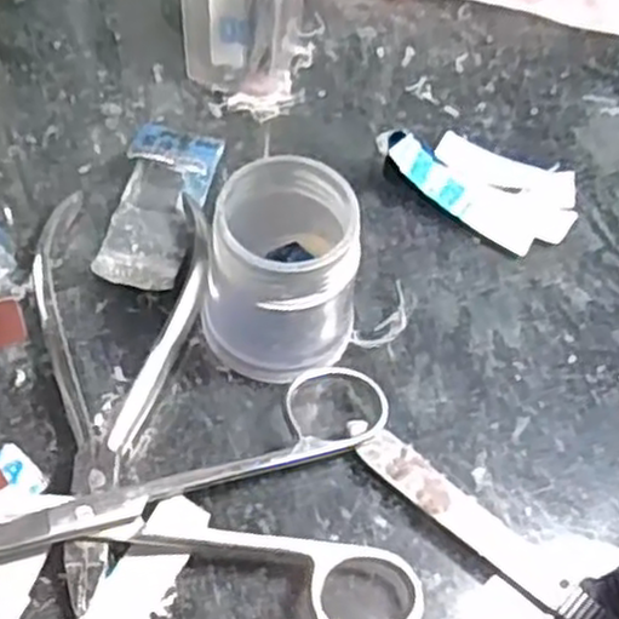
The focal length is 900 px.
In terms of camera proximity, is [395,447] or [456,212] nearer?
[395,447]

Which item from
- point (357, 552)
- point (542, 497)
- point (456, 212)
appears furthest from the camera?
point (456, 212)

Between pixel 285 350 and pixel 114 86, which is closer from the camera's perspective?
pixel 285 350

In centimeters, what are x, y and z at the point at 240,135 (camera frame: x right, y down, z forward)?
(-2.4, -5.8, 31.3)

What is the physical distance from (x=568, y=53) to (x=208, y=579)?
0.233m

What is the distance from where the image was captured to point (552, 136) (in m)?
0.327

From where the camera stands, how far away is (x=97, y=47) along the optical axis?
329 millimetres

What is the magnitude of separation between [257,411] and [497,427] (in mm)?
70

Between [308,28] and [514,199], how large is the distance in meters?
0.101

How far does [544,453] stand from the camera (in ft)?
0.857

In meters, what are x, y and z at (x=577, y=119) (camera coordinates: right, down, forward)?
(0.092, -0.065, 0.331)

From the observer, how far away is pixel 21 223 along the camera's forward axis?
11.15 inches

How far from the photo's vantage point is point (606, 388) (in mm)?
273

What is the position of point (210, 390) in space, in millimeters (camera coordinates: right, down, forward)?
(-29, 24, 261)

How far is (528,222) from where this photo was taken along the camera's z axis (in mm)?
300

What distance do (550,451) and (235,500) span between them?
0.092m

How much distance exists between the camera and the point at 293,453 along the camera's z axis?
241mm

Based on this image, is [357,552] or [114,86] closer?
[357,552]

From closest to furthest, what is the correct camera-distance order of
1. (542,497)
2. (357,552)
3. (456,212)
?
1. (357,552)
2. (542,497)
3. (456,212)

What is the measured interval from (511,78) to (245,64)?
96 mm

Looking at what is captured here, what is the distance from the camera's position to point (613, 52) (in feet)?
1.148

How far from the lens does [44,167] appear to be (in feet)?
0.978

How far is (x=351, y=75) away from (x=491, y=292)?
97mm
